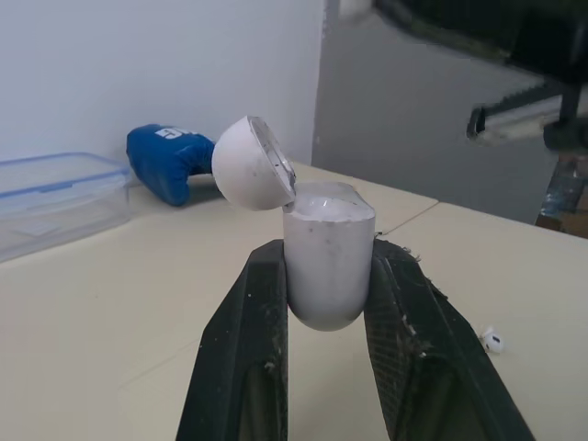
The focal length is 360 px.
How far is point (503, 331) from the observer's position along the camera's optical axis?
310mm

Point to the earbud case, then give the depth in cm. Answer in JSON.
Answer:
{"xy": [329, 257], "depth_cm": 7.4}

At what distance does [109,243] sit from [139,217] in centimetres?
7.8

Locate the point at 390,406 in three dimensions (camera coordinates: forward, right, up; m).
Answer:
(0.069, 0.018, -0.036)

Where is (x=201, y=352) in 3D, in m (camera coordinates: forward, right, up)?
(0.062, -0.016, -0.022)

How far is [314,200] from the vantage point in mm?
77

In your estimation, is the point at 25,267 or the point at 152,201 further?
the point at 152,201

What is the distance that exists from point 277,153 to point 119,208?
17.82 inches

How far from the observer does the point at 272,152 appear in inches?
2.93

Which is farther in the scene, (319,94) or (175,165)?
(319,94)

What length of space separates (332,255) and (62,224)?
43.5 centimetres

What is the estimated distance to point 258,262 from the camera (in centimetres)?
7.9

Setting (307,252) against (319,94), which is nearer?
(307,252)

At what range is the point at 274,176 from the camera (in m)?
0.071

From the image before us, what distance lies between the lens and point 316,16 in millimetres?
805

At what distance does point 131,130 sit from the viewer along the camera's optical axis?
0.547 metres

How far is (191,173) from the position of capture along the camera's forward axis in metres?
0.549
